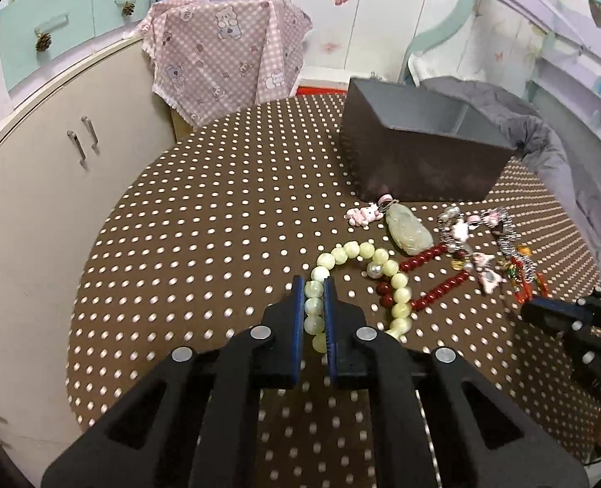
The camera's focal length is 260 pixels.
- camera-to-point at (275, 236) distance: 16.7 centimeters
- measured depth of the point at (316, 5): 97.0 centimeters
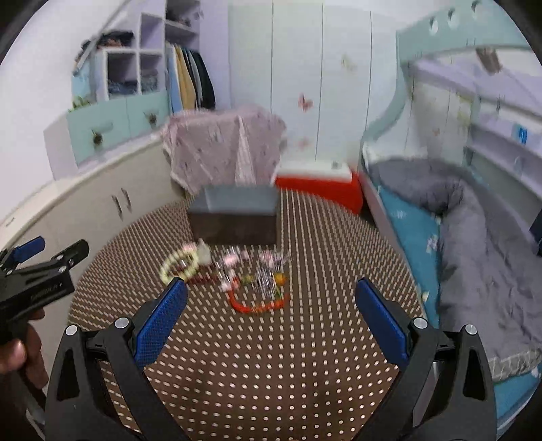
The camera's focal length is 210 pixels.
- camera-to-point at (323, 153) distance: 165.7 centimeters
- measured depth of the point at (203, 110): 127.8 centimeters
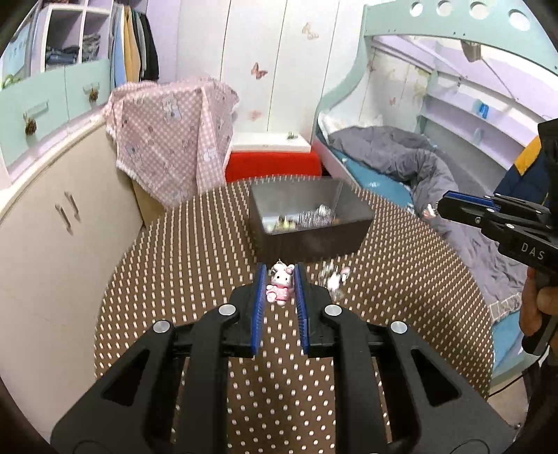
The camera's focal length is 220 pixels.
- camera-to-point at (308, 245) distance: 24.2 centimeters
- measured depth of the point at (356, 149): 126.8 centimeters
